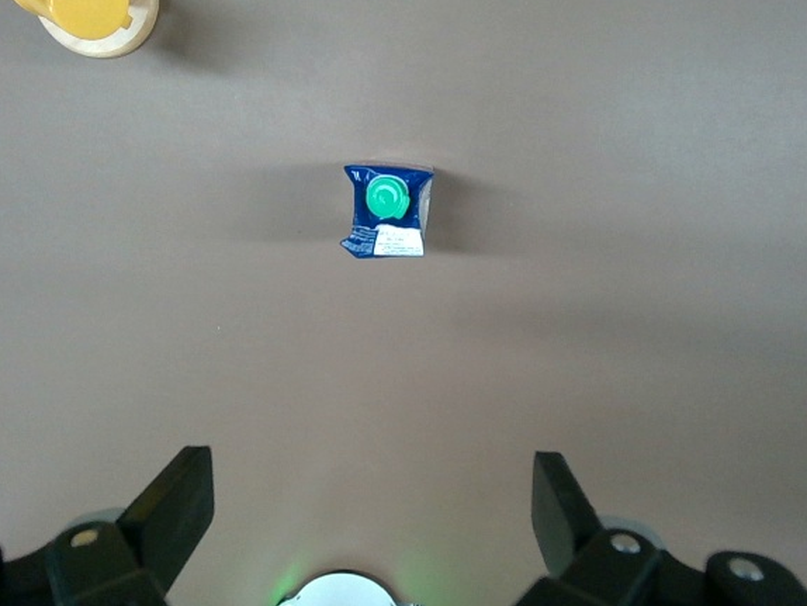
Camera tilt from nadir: 15 degrees
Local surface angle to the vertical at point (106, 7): 47 degrees
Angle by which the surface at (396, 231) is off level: 10 degrees
